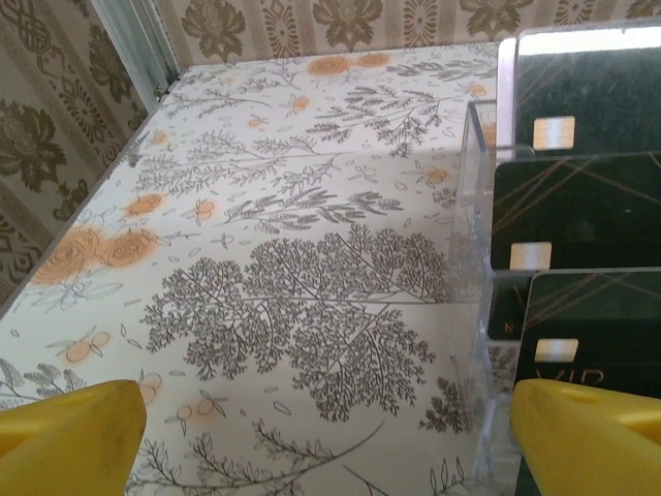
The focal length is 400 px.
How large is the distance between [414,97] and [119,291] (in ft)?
0.82

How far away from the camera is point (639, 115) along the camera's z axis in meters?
0.11

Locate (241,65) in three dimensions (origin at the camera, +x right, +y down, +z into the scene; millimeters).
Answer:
(-92, -182, 397)

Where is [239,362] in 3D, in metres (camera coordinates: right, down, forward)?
(-0.043, 0.051, 0.182)

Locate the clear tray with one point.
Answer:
[477, 207]

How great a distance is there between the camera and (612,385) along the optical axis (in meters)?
0.12

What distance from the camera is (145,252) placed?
0.779 feet

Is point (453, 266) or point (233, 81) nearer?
point (453, 266)

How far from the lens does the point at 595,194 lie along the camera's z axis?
10.6cm

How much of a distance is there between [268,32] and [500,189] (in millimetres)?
390

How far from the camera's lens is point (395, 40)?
0.41 meters

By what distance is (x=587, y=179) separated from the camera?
0.10 metres

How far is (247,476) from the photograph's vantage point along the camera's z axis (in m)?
0.15

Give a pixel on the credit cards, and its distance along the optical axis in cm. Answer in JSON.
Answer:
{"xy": [584, 103], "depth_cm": 11.1}

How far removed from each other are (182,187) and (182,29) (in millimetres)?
249

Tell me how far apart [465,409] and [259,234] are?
14.3 centimetres

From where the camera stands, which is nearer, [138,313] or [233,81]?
[138,313]

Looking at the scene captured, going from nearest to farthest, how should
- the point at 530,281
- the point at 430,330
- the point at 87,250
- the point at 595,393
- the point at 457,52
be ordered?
the point at 595,393 < the point at 530,281 < the point at 430,330 < the point at 87,250 < the point at 457,52

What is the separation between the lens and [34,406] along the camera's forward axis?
68 millimetres
